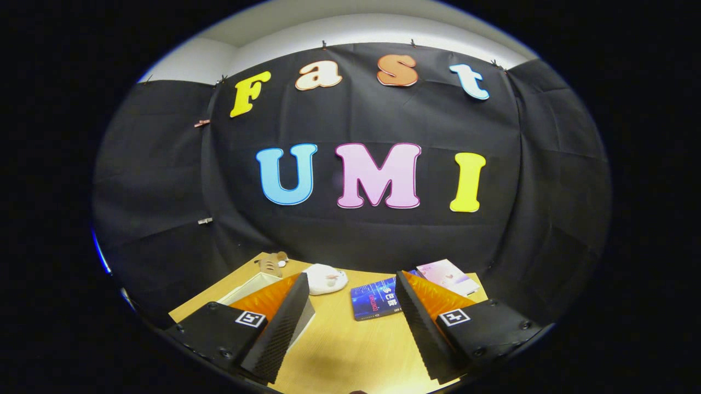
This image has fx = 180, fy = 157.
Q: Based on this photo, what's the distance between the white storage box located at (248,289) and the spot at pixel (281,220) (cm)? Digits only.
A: 49.2
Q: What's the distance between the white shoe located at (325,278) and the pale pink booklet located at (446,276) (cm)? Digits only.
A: 45.3
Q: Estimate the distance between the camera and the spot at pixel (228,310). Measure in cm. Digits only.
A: 6.3
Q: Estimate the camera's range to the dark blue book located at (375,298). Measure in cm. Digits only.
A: 53.7
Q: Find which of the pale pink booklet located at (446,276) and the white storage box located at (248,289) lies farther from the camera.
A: pale pink booklet
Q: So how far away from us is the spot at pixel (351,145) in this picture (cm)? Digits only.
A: 74.9
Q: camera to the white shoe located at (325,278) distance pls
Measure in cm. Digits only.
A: 59.6
